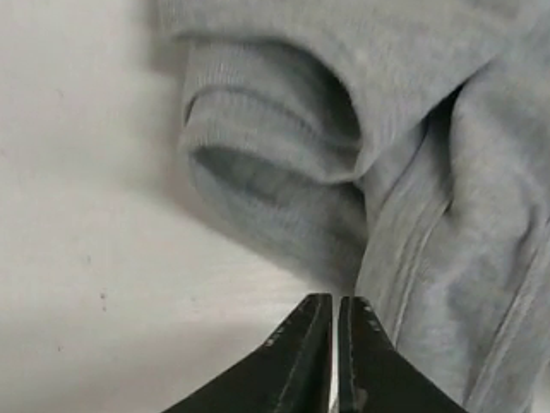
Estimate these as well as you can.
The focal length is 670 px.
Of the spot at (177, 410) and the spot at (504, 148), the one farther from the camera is the spot at (504, 148).
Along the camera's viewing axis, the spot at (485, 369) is 17.1 centimeters out.
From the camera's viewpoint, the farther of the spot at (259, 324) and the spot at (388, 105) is the spot at (259, 324).
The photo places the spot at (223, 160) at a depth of 18.0 centimeters.
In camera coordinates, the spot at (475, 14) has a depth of 17.9 centimeters.
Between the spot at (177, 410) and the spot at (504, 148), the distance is 12.1 centimeters.
